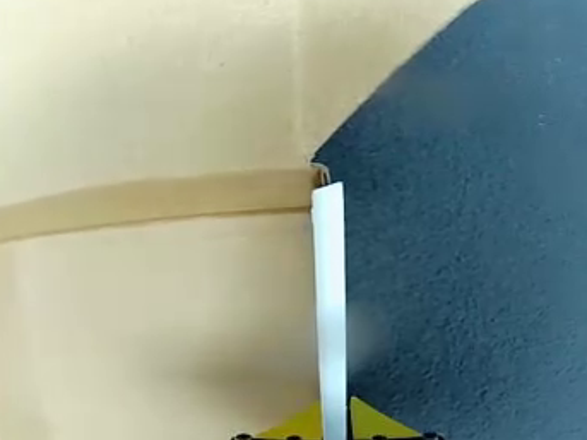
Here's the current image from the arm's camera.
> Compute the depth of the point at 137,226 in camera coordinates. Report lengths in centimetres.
Roughly 11.4 cm.
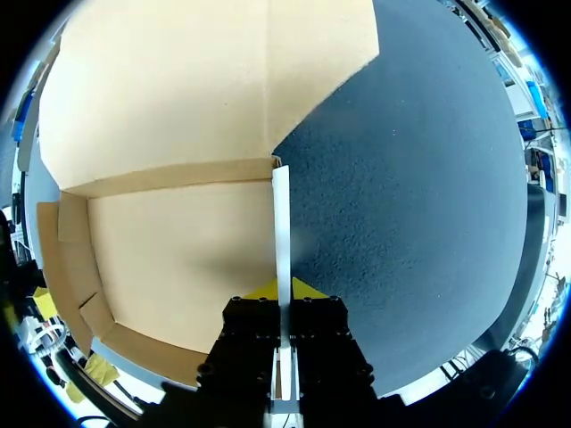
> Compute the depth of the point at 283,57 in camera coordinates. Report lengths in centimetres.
Roughly 9.7 cm.
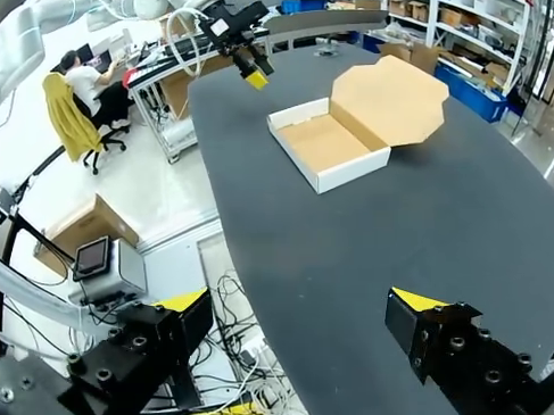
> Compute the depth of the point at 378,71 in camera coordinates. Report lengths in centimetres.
Roughly 42.1 cm.
